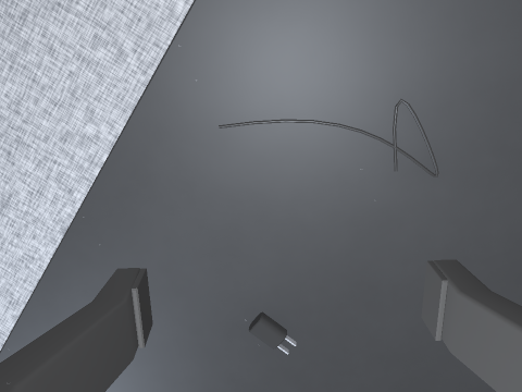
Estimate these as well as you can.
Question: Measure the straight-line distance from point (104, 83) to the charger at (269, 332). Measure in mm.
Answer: 1094 mm

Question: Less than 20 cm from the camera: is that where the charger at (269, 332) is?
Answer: No

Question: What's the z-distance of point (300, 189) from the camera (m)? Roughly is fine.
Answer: Its depth is about 0.45 m.

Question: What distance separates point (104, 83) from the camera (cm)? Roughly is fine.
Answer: 135 cm or so.

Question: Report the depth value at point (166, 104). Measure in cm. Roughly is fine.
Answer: Close to 43 cm.

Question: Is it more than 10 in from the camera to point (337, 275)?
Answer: Yes

